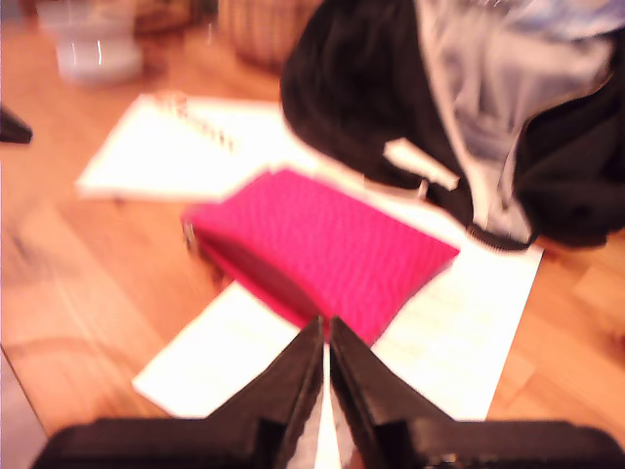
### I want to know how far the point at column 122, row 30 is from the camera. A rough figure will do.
63 cm

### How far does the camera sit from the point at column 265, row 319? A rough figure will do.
34 cm

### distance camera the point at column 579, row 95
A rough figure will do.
43 cm

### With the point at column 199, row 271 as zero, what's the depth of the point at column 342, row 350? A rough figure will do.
-28 cm

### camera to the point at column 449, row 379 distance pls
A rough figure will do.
31 cm

